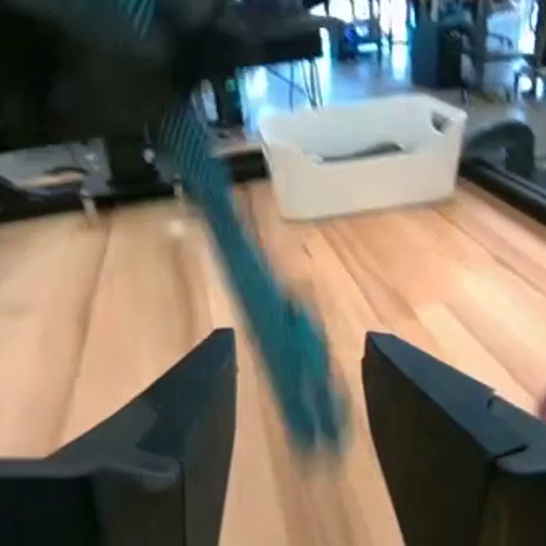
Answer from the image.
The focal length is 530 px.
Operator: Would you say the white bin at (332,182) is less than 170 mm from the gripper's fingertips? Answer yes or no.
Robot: No
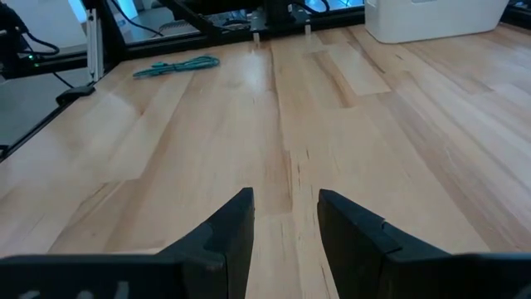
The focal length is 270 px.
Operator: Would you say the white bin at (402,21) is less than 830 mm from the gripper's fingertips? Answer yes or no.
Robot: Yes
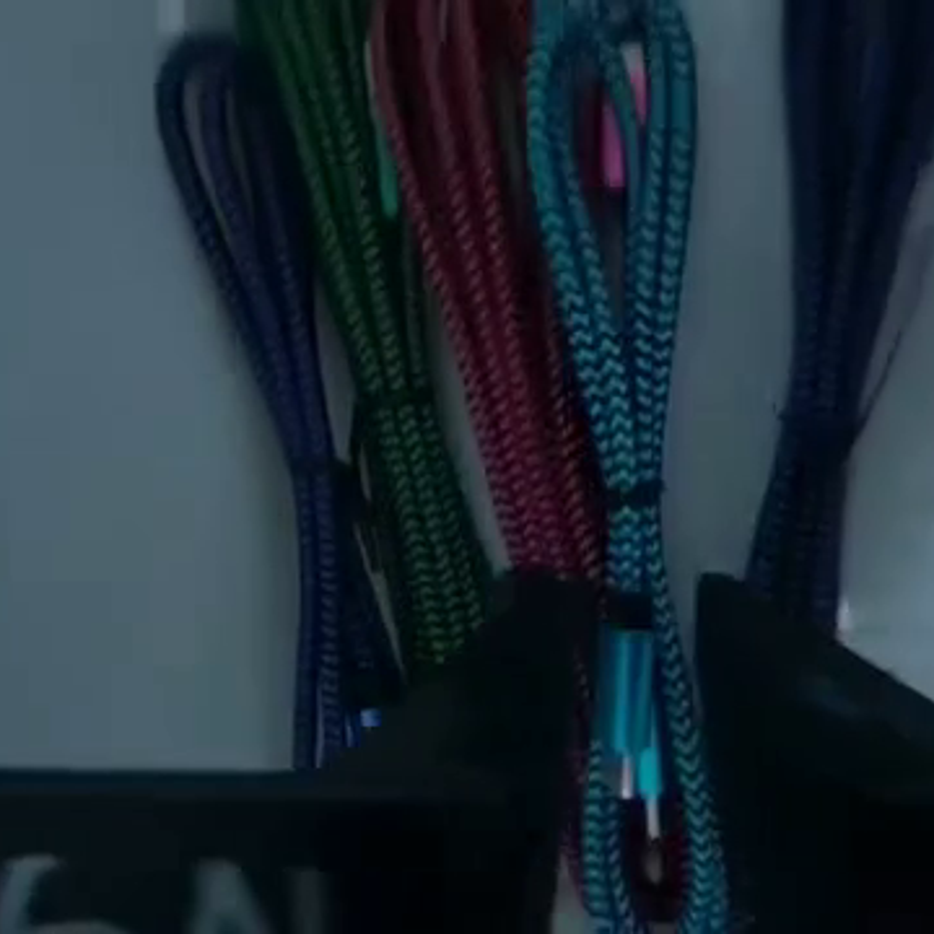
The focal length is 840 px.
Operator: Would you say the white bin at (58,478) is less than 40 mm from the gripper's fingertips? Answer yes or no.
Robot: No
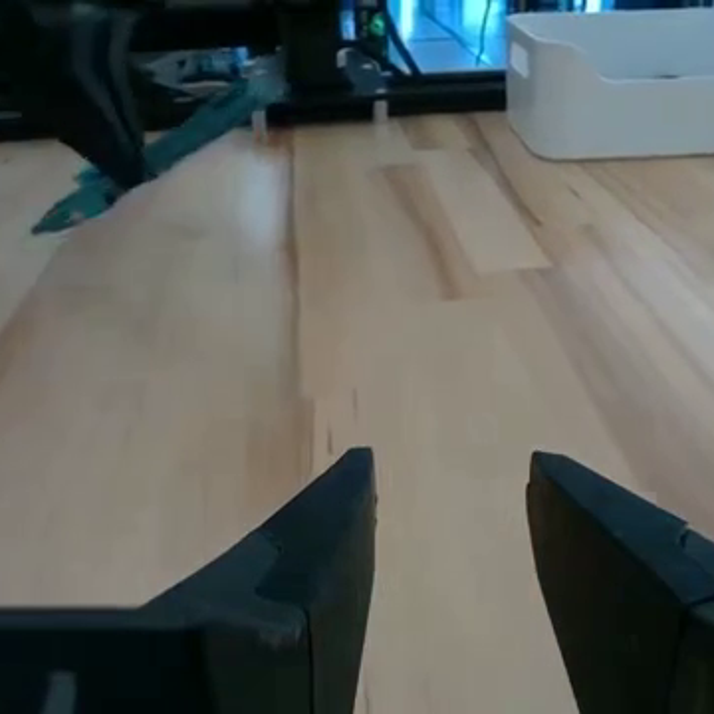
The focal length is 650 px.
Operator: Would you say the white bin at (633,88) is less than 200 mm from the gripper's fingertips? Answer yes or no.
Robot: No
